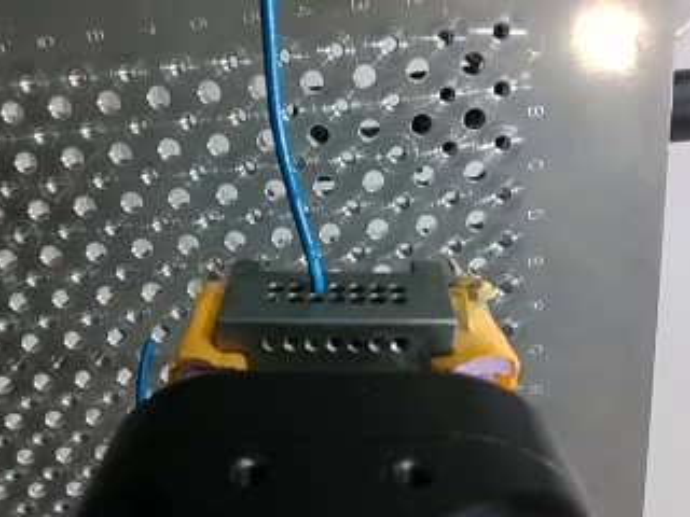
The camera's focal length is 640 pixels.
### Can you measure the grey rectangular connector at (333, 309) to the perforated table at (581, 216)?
About 17.6 cm.

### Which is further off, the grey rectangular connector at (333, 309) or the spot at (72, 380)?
The spot at (72, 380).

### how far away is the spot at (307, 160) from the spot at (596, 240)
About 12.2 cm.

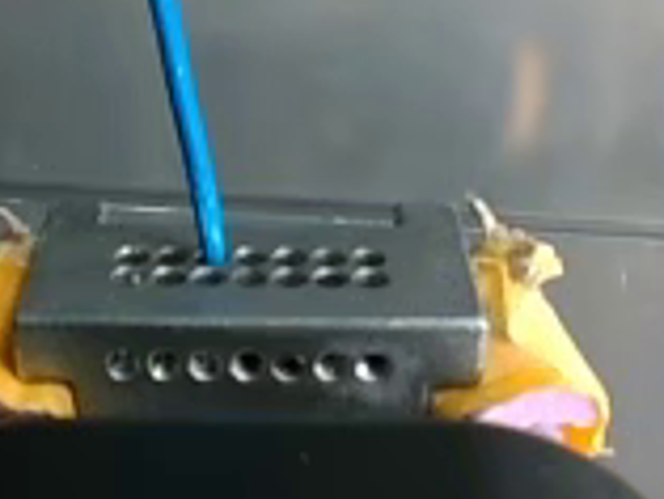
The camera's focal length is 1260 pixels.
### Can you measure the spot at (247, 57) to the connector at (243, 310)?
About 12.8 cm.

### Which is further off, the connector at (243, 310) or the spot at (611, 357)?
The spot at (611, 357).

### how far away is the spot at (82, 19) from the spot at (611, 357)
About 12.0 cm.

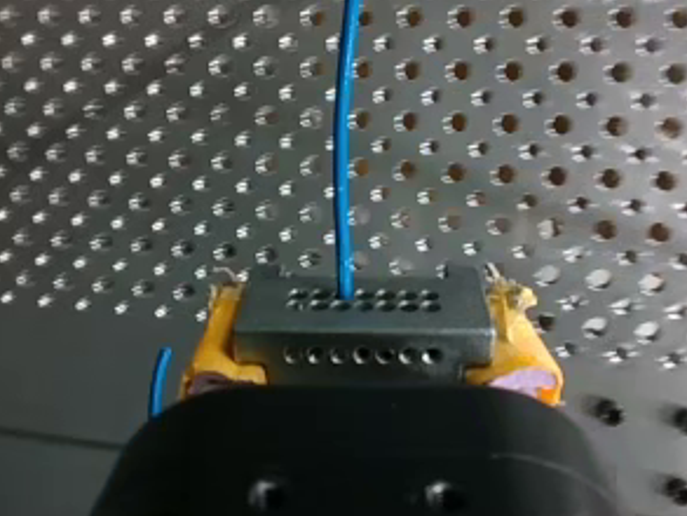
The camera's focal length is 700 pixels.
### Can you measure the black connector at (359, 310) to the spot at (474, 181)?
About 17.7 cm.

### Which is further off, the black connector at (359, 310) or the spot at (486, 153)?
The spot at (486, 153).

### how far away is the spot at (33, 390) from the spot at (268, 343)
About 27.5 cm.

